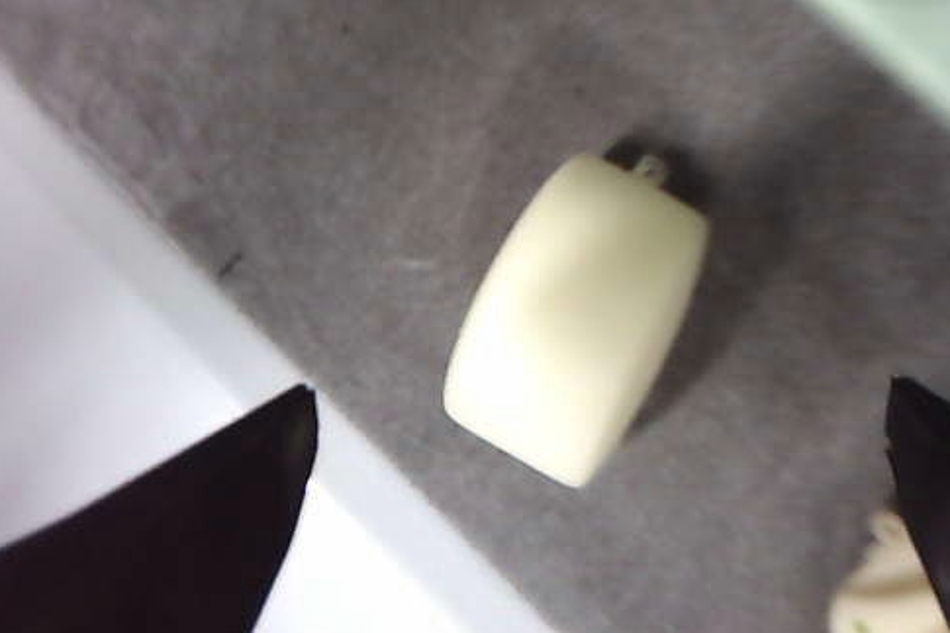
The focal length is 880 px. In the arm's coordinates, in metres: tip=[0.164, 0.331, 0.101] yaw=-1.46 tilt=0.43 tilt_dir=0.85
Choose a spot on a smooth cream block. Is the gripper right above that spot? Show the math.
Smooth cream block: at (582, 294)
Spot straight below the gripper: (667, 353)
Gap right in the picture ≈ -0.015 m
Gap up in the picture ≈ 0.011 m
Picture right, in the arm's axes = (cos(yaw), sin(yaw)) = (cos(-1.46), sin(-1.46)) = (0.111, -0.994)
Picture up, in the arm's axes = (-sin(yaw), cos(yaw)) = (0.994, 0.111)
Move = gap right × picture right + gap up × picture up = -0.015 × (0.111, -0.994) + 0.011 × (0.994, 0.111) = (0.009, 0.016) m
Goal = tip + move = (0.164, 0.331) + (0.009, 0.016) = (0.173, 0.347) m
Distance to move = √(0.009² + 0.016²) = 0.018 m
Lined up (within 0.02 m)? 0.018 < 0.02, so yes
